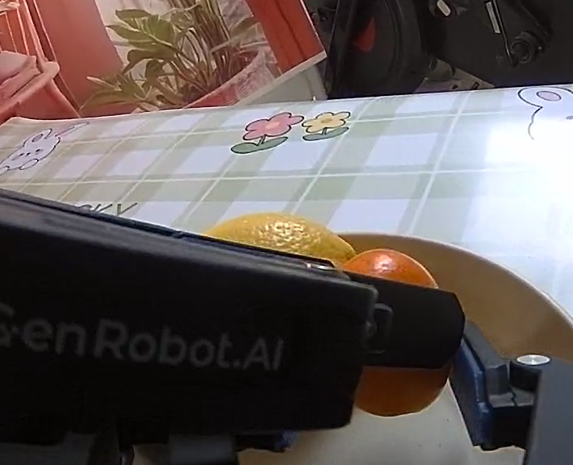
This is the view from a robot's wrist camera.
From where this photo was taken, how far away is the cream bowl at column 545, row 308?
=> 159 millimeters
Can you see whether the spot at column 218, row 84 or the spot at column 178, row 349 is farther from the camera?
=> the spot at column 218, row 84
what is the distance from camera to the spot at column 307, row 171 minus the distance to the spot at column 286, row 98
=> -895 millimeters
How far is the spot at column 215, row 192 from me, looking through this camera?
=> 338 millimeters
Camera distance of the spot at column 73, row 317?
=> 66 millimeters
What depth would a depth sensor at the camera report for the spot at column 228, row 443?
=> 75 millimeters
